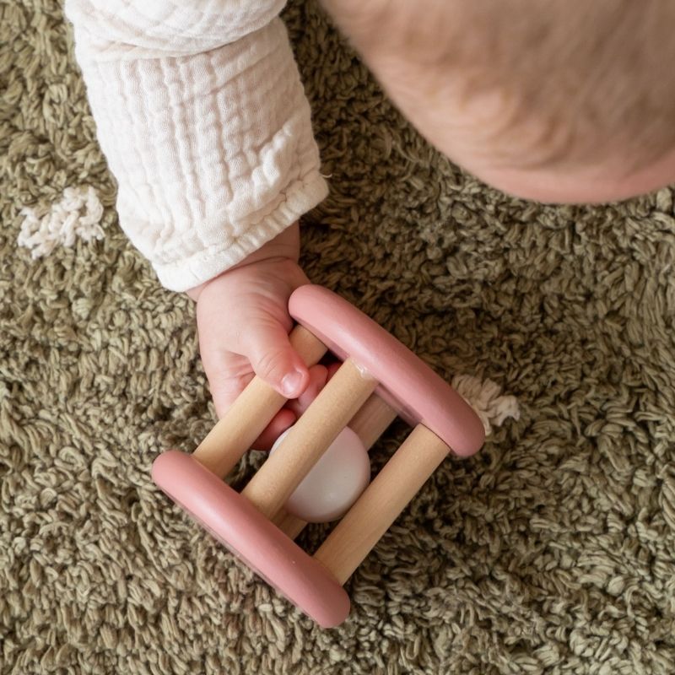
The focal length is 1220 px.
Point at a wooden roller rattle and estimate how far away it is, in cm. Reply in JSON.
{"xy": [305, 445], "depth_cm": 41.3}
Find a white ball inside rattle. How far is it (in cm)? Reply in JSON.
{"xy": [331, 480], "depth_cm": 42.8}
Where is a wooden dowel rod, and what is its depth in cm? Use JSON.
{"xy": [309, 438], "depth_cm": 41.3}
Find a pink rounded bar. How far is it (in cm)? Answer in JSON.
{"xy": [251, 537], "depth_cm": 39.2}
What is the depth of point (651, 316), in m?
0.485
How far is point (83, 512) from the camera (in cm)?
47.6
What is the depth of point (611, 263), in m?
0.490
